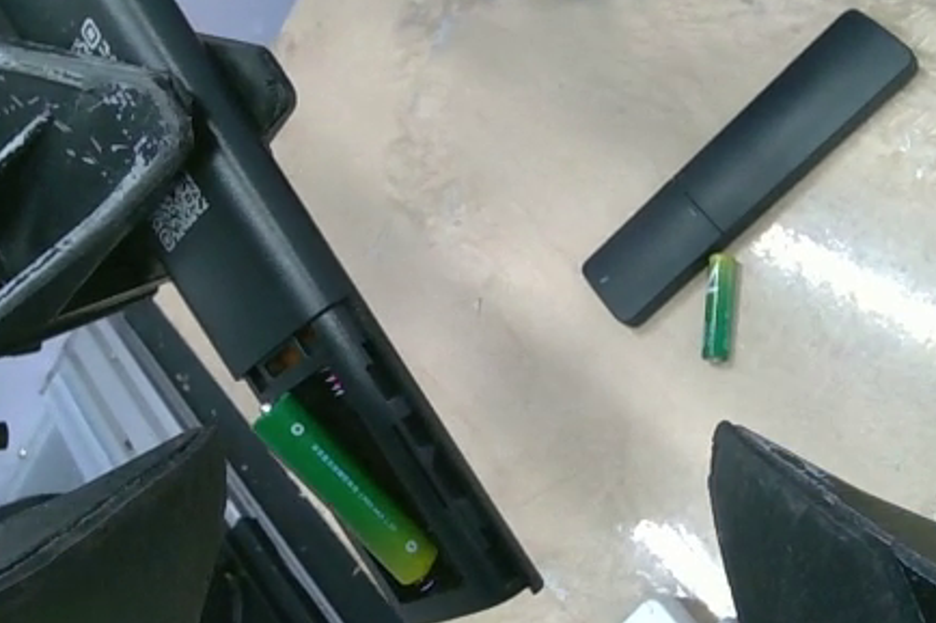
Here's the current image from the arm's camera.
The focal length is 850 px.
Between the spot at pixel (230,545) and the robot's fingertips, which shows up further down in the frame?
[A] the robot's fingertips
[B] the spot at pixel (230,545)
[B]
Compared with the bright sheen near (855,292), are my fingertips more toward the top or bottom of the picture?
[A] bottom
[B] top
[A]
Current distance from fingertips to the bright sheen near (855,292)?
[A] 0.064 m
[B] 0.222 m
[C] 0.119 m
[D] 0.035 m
[B]
